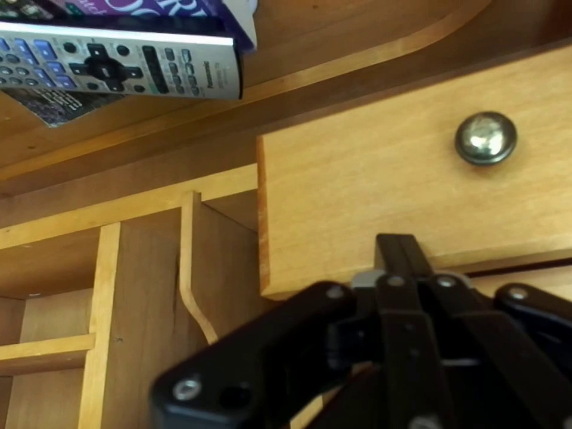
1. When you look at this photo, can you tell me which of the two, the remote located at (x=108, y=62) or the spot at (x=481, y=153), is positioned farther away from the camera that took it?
remote located at (x=108, y=62)
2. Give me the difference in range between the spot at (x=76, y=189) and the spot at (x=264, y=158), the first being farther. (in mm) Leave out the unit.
340
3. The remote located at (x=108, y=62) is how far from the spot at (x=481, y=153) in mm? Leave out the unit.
206
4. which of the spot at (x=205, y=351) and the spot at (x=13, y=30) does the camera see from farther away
spot at (x=13, y=30)
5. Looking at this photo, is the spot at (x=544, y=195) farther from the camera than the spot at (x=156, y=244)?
no
